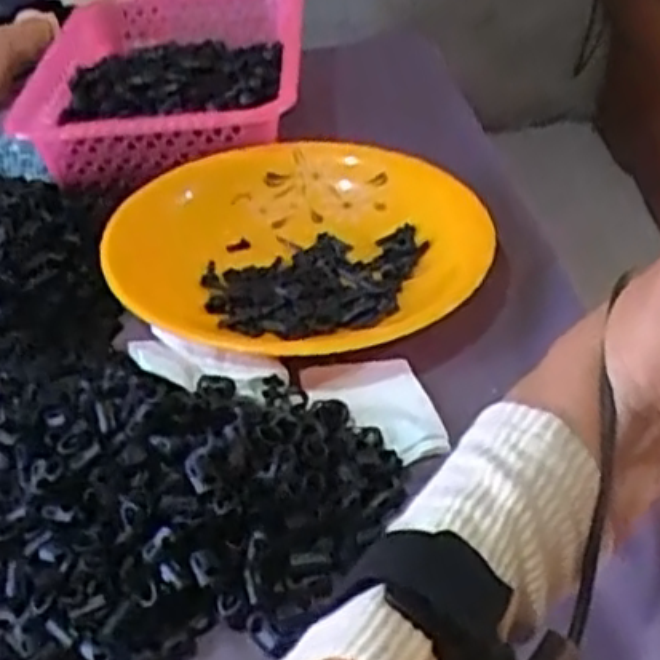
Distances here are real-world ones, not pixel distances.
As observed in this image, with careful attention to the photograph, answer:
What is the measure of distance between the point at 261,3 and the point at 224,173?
0.306 meters

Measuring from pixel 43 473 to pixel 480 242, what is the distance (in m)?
0.307

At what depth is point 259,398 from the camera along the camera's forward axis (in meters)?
0.534

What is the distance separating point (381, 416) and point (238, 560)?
12.5 centimetres

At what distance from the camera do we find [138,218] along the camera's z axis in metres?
0.652

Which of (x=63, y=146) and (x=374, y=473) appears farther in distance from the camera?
(x=63, y=146)

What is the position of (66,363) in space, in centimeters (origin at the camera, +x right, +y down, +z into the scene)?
(-15.3, 2.0, 56.5)

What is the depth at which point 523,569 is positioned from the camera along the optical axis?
1.047 feet

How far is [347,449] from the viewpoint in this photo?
49.9cm

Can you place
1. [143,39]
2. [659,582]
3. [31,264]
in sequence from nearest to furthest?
[659,582] < [31,264] < [143,39]

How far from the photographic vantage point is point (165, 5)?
0.924m

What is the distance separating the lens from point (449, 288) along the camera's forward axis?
586mm

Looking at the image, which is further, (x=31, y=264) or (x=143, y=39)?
(x=143, y=39)

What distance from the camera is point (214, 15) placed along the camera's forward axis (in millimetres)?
935

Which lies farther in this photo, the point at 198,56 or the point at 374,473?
the point at 198,56

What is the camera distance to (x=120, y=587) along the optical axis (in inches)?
17.23

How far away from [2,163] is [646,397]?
0.612 meters

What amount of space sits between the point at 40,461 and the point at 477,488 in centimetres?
25.1

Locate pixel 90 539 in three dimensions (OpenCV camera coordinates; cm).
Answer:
(-11.3, 9.8, 45.3)

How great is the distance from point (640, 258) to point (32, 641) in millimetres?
1952

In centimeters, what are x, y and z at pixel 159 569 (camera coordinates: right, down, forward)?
(-7.8, 10.9, 43.9)

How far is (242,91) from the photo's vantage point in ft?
2.600

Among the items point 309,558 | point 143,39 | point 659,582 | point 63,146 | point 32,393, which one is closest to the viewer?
point 659,582
